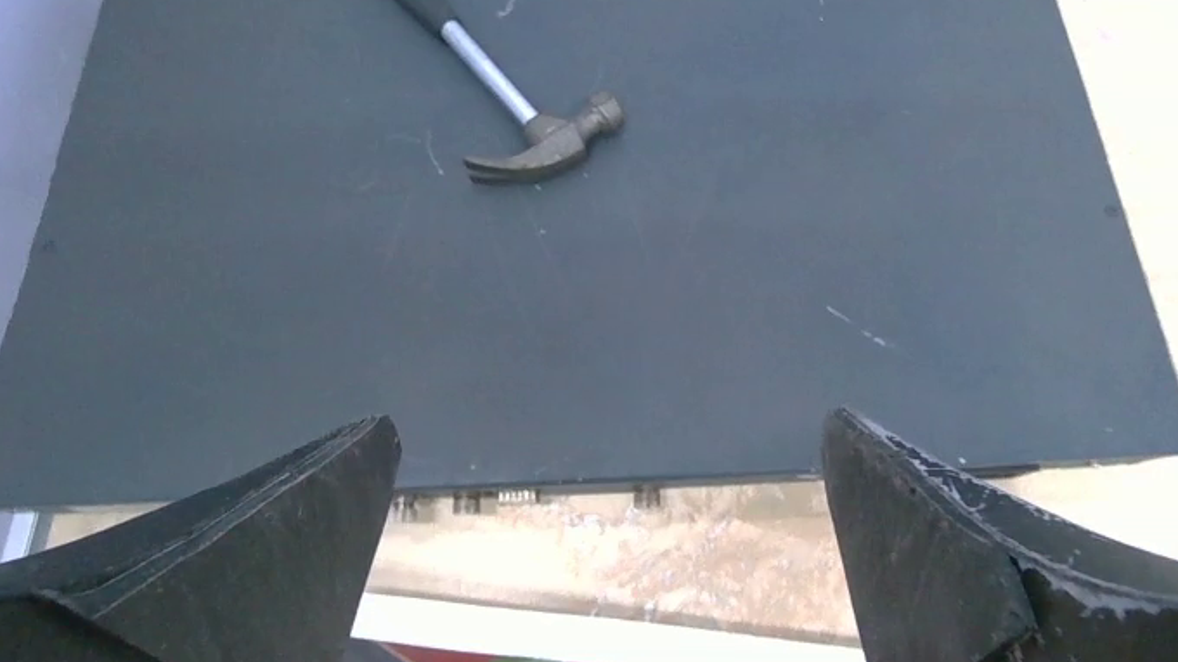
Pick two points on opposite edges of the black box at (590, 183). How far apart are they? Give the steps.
Real size ≈ 43.5 cm
Edge pixels: (46, 206), (1107, 163)
Size in the image = sqrt((1107 - 46)^2 + (206 - 163)^2) = 1062 px
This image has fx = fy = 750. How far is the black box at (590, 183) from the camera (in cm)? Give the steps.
Depth = focal length * real size / size in the image = 750 * 43.5 / 1062 = 30.7 cm
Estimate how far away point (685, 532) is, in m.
0.29
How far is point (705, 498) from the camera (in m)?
0.30
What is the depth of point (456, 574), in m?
0.29
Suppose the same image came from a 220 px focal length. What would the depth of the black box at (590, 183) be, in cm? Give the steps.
Depth = focal length * real size / size in the image = 220 * 43.5 / 1062 = 9.0 cm
